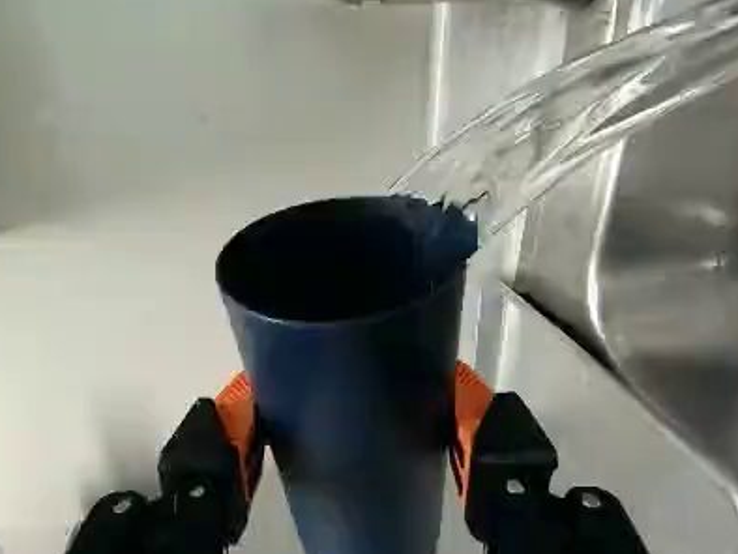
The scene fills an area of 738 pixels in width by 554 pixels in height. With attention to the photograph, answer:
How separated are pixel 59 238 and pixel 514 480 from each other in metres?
0.470

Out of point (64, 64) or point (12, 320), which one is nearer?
point (64, 64)

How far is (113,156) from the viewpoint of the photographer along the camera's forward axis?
0.411 m

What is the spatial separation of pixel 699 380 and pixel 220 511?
1.064ft

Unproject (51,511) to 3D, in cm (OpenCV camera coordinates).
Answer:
(-42.0, 31.1, 55.9)

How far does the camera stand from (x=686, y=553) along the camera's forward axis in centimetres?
27.0

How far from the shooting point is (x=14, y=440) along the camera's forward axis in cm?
51.0

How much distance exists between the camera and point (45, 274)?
44.2 cm

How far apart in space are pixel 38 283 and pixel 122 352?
10.9 centimetres

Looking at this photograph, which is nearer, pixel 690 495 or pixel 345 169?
pixel 690 495

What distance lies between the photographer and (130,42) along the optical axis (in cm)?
37.9

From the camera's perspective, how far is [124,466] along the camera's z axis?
551 mm

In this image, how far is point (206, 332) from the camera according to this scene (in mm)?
497

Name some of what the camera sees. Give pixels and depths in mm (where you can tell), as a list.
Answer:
- dark blue cup [362, 450]
- sink [729, 244]: 351 mm

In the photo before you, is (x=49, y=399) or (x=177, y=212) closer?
(x=177, y=212)

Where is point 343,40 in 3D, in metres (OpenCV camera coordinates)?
(-0.023, -0.209, 0.408)

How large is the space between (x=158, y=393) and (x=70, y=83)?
0.335 metres

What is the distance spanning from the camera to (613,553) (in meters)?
0.105
